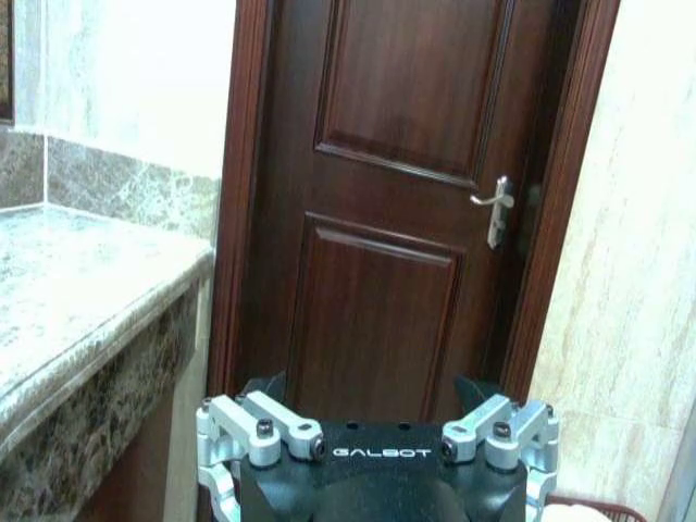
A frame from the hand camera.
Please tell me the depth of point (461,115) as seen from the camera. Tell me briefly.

35.7 inches, roughly.

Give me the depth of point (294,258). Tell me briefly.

37.3 inches.

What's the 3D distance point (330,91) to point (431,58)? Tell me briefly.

My estimate is 10.3 inches.

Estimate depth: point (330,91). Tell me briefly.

About 34.8 inches.

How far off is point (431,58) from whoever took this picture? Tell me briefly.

About 34.7 inches.

